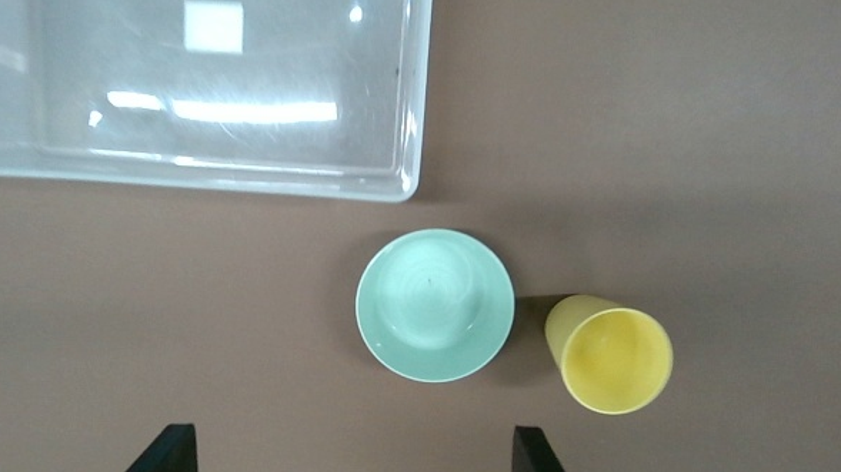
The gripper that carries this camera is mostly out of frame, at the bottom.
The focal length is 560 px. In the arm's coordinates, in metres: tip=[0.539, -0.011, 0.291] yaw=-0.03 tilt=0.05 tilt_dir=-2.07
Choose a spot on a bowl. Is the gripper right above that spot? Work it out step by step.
Bowl: at (436, 307)
Where the gripper would land: (383, 281)
Error right in the picture ≈ 0.044 m
Error up in the picture ≈ -0.023 m
Picture right, in the arm's axes = (cos(yaw), sin(yaw)) = (cos(-0.03), sin(-0.03)) = (1.000, -0.030)
Picture up, in the arm's axes = (-sin(yaw), cos(yaw)) = (0.030, 1.000)
Move = error right * picture right + error up * picture up = 0.044 * (1.000, -0.030) + (-0.023) * (0.030, 1.000) = (0.043, -0.024) m
Target = tip + move = (0.539, -0.011) + (0.043, -0.024) = (0.582, -0.035) m
Distance to move = sqrt(0.043^2 + (-0.024)^2) = 0.049 m
Lined up (within 0.02 m)? 0.049 >= 0.02, so no
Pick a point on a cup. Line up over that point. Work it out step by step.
Cup: at (611, 358)
Where the gripper would land: (383, 281)
Error right in the picture ≈ 0.179 m
Error up in the picture ≈ -0.059 m
Picture right, in the arm's axes = (cos(yaw), sin(yaw)) = (cos(-0.03), sin(-0.03)) = (1.000, -0.030)
Picture up, in the arm's axes = (-sin(yaw), cos(yaw)) = (0.030, 1.000)
Move = error right * picture right + error up * picture up = 0.179 * (1.000, -0.030) + (-0.059) * (0.030, 1.000) = (0.177, -0.064) m
Target = tip + move = (0.539, -0.011) + (0.177, -0.064) = (0.716, -0.075) m
Distance to move = sqrt(0.177^2 + (-0.064)^2) = 0.188 m
Lined up before the move (within 0.02 m)? 0.188 >= 0.02, so no
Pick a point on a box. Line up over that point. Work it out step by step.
Box: at (421, 44)
Where the gripper would land: (383, 281)
Error right in the picture ≈ 0.029 m
Error up in the picture ≈ 0.165 m
Picture right, in the arm's axes = (cos(yaw), sin(yaw)) = (cos(-0.03), sin(-0.03)) = (1.000, -0.030)
Picture up, in the arm's axes = (-sin(yaw), cos(yaw)) = (0.030, 1.000)
Move = error right * picture right + error up * picture up = 0.029 * (1.000, -0.030) + 0.165 * (0.030, 1.000) = (0.034, 0.164) m
Target = tip + move = (0.539, -0.011) + (0.034, 0.164) = (0.573, 0.153) m
Distance to move = sqrt(0.034^2 + 0.164^2) = 0.167 m
Lined up before the move (within 0.02 m)? 0.167 >= 0.02, so no
